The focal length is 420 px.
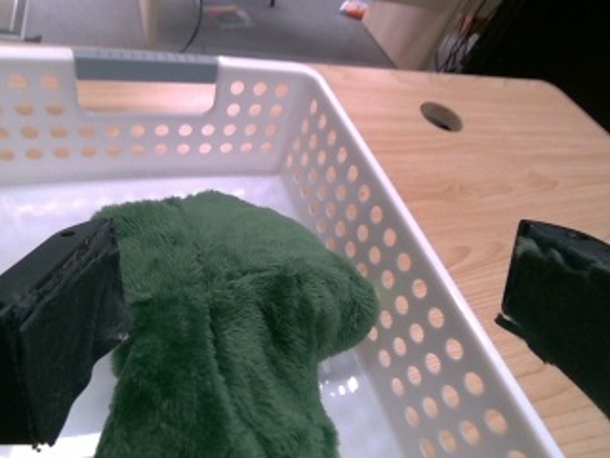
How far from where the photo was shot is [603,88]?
1.129 m

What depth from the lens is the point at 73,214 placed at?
24.0 centimetres

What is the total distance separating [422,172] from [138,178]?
9.53 inches

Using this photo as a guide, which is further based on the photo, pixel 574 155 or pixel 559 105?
pixel 559 105

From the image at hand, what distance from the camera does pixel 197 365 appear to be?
0.146m

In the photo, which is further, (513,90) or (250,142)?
(513,90)

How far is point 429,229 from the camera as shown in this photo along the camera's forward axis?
0.332 meters

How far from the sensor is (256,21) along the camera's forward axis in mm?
1895

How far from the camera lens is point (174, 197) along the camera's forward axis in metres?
0.201

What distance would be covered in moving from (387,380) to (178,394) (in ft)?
0.393

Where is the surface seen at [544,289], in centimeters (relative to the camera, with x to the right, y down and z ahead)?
(4.7, 1.2, 8.6)

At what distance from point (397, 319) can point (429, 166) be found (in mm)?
215

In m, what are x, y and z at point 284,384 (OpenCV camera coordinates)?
(-0.008, 0.060, 0.159)

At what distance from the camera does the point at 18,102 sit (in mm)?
208

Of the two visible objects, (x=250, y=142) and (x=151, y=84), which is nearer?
(x=250, y=142)

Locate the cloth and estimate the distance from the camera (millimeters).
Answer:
(248,323), 161 millimeters

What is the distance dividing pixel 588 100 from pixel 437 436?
1.274m

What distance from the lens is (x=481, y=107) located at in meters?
0.496
